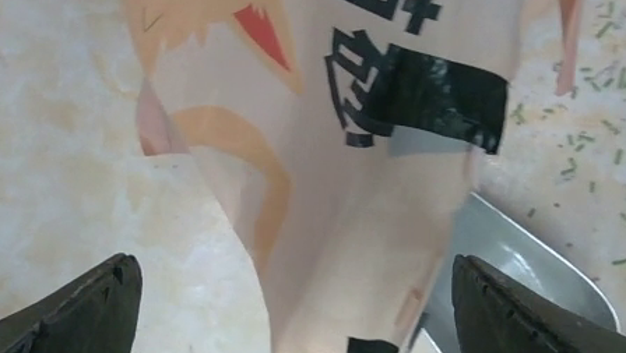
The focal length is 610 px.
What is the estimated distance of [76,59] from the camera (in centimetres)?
29.3

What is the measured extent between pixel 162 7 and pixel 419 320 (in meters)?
0.127

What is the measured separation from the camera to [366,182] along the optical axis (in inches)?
5.94

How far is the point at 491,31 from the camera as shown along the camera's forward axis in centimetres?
13.9

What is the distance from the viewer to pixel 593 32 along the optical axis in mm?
300

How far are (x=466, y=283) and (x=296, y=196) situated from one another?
55 millimetres

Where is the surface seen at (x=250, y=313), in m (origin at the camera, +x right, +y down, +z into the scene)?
(-0.035, 0.076, 0.331)

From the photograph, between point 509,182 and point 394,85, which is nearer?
point 394,85

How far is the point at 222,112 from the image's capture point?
0.615 ft

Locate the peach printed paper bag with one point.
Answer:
(351, 69)

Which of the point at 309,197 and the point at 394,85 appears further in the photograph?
the point at 309,197

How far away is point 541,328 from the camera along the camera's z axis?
9.8 centimetres

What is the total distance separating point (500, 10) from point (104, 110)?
0.218 meters

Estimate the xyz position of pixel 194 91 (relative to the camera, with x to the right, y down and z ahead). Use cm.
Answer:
(-3.8, -2.7, 19.3)

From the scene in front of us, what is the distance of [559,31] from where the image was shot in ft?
0.983

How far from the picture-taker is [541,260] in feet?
1.046

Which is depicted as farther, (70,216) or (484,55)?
(70,216)

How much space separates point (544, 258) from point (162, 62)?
22.3 cm
